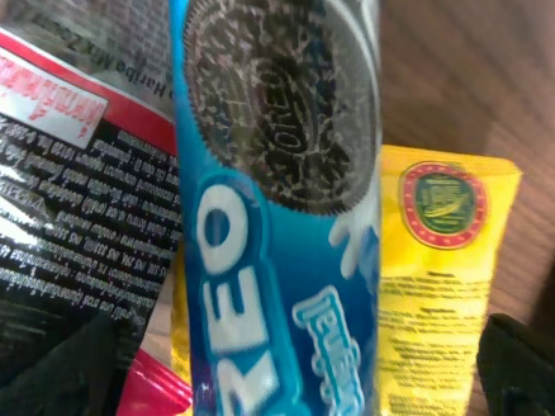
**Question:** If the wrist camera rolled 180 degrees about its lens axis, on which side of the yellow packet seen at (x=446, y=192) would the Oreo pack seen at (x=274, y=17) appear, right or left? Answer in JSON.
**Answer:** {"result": "right"}

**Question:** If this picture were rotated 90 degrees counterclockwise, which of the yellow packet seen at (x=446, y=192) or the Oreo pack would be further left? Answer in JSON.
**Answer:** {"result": "the Oreo pack"}

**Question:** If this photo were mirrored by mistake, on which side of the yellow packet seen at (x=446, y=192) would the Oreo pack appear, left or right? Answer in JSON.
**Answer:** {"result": "right"}

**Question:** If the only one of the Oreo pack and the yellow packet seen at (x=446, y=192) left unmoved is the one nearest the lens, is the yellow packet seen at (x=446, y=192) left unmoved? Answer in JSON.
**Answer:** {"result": "no"}

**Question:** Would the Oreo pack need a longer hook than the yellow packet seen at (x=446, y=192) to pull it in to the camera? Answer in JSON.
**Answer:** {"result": "no"}

